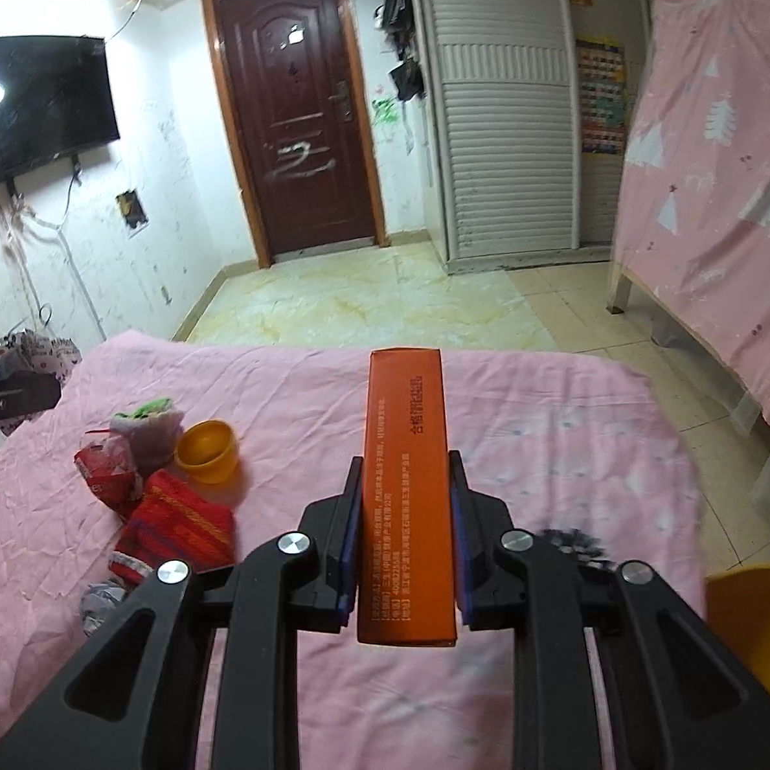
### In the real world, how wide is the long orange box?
Probably around 23 millimetres.

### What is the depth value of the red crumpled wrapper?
172 millimetres from the camera.

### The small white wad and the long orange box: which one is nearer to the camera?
The long orange box sits closer.

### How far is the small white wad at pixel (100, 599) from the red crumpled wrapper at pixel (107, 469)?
It comes to 75 millimetres.

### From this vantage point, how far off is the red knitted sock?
165 millimetres.

